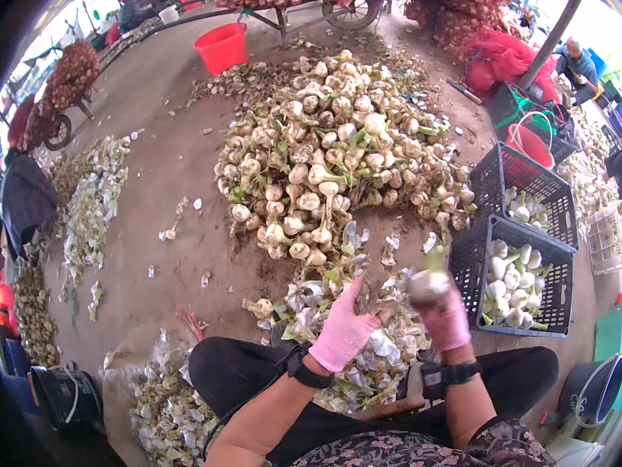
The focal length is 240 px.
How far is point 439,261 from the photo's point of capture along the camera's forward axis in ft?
2.223

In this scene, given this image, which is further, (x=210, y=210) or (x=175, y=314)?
(x=210, y=210)

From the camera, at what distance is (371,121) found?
0.593 m

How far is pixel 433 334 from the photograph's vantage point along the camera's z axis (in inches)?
13.11

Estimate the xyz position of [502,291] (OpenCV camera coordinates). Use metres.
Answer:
(0.528, 0.167, 0.494)

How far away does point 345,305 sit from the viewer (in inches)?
11.50

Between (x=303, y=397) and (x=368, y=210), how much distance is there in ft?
2.033

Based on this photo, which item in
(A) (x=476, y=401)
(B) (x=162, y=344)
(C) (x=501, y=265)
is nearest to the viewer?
(A) (x=476, y=401)

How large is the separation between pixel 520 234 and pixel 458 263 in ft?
0.725

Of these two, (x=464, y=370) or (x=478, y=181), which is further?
(x=478, y=181)

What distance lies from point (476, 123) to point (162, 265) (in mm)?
1522

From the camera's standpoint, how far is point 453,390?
0.271 m

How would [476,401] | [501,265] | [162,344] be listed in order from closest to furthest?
[476,401] → [501,265] → [162,344]

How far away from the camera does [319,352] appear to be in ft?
0.861

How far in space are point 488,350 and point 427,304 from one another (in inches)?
21.69

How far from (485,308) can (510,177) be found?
506 mm

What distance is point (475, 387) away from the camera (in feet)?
0.841

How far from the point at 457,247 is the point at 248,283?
67.2 centimetres

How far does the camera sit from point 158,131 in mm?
973

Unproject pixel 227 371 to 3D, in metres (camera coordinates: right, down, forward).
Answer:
(-0.125, 0.197, 0.289)

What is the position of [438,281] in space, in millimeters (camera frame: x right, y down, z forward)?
(199, 78, 332)

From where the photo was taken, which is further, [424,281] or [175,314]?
[175,314]

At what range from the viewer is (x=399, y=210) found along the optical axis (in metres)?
0.746
